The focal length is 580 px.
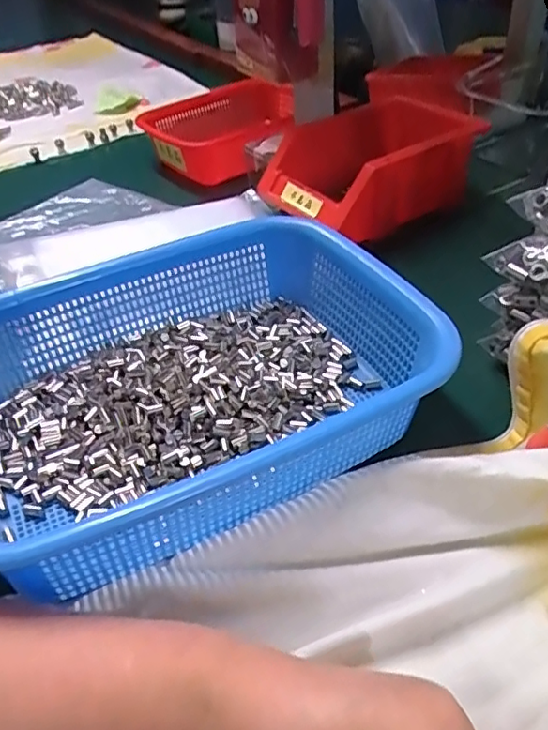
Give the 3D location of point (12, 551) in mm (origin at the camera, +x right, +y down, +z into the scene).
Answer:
(-102, 73, 226)

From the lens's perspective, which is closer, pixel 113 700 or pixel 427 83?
pixel 113 700

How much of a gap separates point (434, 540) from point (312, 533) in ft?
0.206

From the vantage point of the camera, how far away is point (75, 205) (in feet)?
2.088

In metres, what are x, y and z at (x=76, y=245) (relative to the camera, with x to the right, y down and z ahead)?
(-0.184, -0.112, 0.538)

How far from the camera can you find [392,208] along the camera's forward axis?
1.695ft

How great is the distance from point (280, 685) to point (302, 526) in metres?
0.098

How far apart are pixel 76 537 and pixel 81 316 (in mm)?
201

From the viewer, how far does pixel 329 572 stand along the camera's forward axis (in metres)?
0.280

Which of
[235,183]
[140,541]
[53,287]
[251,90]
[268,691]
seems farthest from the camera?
[251,90]

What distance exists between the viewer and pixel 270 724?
0.190 metres

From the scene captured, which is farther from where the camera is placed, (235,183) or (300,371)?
(235,183)

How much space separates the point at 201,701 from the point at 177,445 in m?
0.167

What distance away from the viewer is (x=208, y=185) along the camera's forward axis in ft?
2.230

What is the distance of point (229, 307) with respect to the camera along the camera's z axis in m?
0.451

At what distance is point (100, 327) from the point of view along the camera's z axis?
409 mm

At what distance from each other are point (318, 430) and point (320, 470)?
5.0 cm

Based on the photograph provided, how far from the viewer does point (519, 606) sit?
0.918 feet

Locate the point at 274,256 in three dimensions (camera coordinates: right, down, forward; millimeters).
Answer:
(0, -82, 436)

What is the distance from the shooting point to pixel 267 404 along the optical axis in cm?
37.2

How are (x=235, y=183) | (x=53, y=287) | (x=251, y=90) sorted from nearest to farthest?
(x=53, y=287) → (x=235, y=183) → (x=251, y=90)

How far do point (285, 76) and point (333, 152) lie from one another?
88 millimetres

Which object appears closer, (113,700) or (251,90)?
(113,700)
